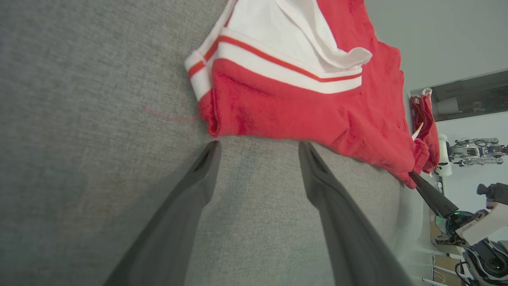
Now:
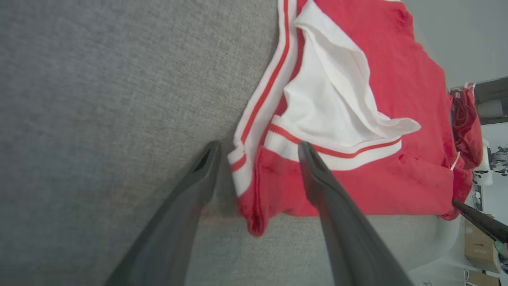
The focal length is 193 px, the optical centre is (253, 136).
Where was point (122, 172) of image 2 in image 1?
[78, 233]
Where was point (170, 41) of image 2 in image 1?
[125, 88]
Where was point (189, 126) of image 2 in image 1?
[150, 174]
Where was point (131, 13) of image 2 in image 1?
[78, 63]
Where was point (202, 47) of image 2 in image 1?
[160, 91]
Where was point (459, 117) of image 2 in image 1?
[418, 121]
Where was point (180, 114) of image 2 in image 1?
[139, 164]
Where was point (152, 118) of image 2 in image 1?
[108, 172]
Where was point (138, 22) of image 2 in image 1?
[87, 72]
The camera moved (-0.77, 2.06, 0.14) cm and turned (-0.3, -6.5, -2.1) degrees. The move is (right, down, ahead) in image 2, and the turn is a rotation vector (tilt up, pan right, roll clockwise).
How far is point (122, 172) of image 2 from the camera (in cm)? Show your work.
Same point in image 1: (78, 233)
Lens distortion: too large to triangulate
Estimated depth ≈ 7.9 cm
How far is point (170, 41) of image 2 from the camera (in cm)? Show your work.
Same point in image 1: (125, 88)
Lens distortion: small
Corrected for the turn = (125, 88) rotated by (0.3, 6.5, 2.1) degrees = (156, 86)
Disparity in y = 86 - 41 = 45 px
Pixels from centre = 86 - 136 = -50 px
Depth = (focal length * move down - pixels from centre * move ahead) / disparity = (193 * 2.06 - (-50) * 0.14) / 45 = (397.58 - (-7)) / 45 = 404.58 / 45 = 9.0 cm
